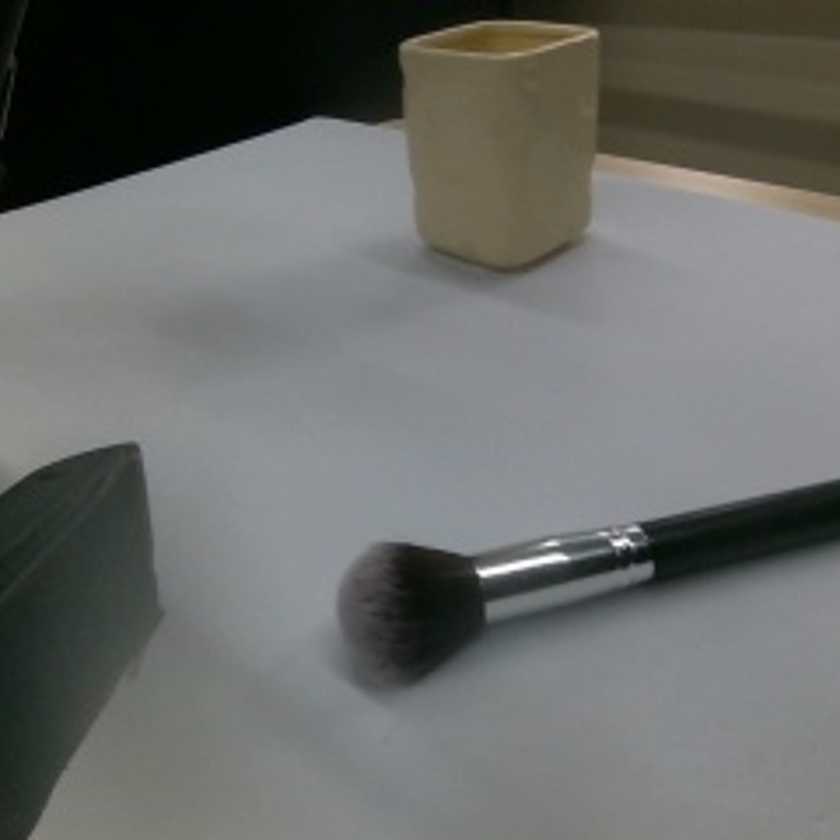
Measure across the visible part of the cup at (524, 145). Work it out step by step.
Physical size: about 9.9 cm
Endpoints: (407, 145), (596, 145)
Size in the image = 596 - 407 = 189 px
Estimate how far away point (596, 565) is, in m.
0.211
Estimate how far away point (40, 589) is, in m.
0.066
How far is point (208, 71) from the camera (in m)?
0.853
